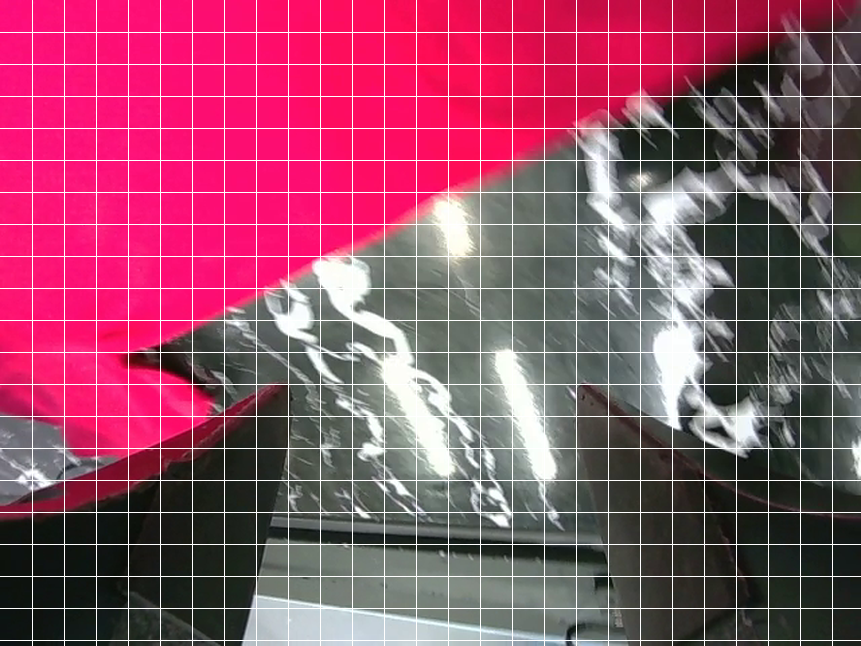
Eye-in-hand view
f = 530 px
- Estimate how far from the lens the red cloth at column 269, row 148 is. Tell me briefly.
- Roughly 202 mm.
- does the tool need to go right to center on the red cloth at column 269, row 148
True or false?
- False.
